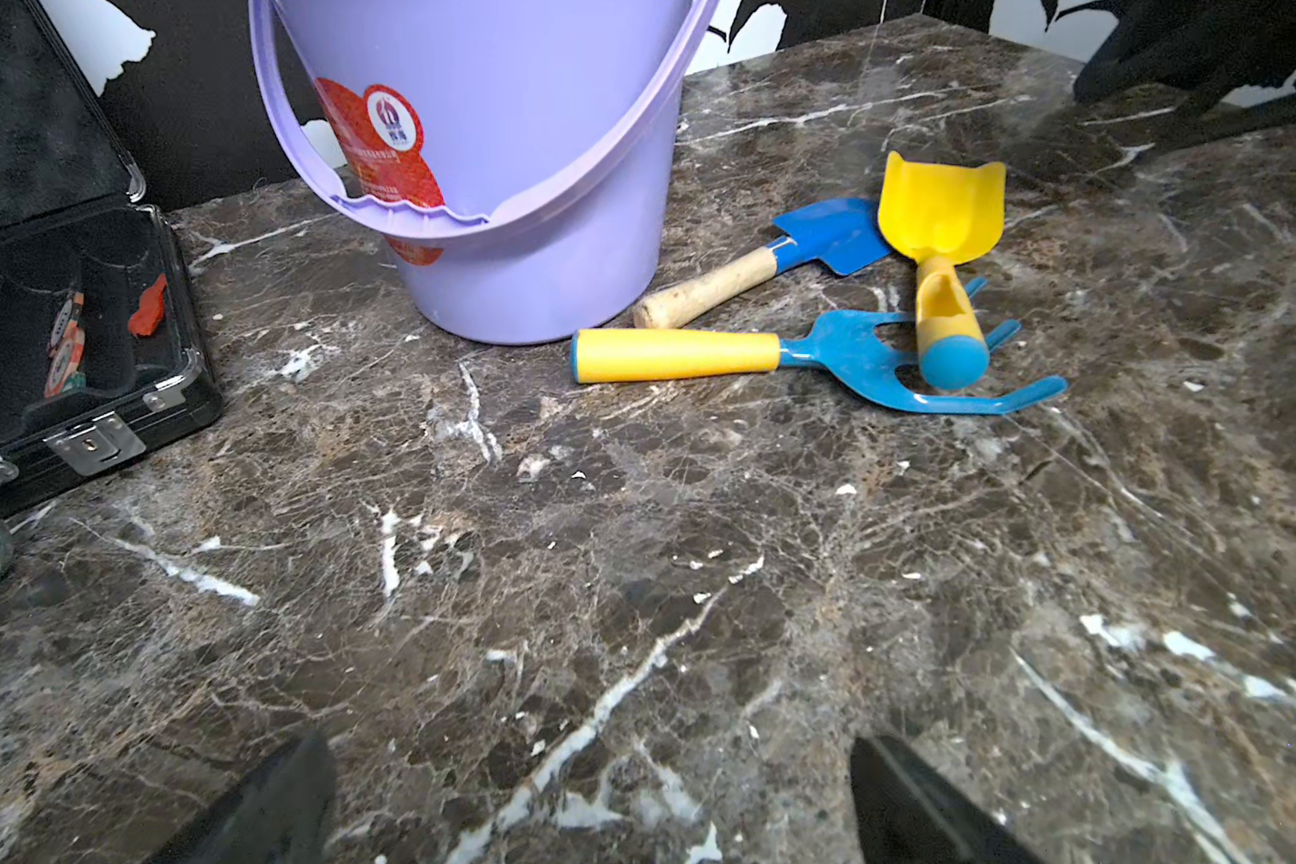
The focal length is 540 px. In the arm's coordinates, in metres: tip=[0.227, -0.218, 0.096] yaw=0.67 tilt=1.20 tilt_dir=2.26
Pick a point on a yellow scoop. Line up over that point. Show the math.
Yellow scoop: at (944, 204)
Going straight down, the gripper lands at: (602, 844)
Error right in the picture ≈ 0.215 m
Error up in the picture ≈ 0.294 m
Picture right, in the arm's axes = (cos(yaw), sin(yaw)) = (cos(0.67), sin(0.67)) = (0.784, 0.621)
Picture up, in the arm's axes = (-sin(yaw), cos(yaw)) = (-0.621, 0.784)
Move = error right · picture right + error up · picture up = 0.215 · (0.784, 0.621) + 0.294 · (-0.621, 0.784) = (-0.014, 0.364) m
Target = tip + move = (0.227, -0.218) + (-0.014, 0.364) = (0.213, 0.146) m
Distance to move = √((-0.014)² + 0.364²) = 0.364 m
Lined up before the move (within 0.02 m)? 0.364 ≥ 0.02, so no
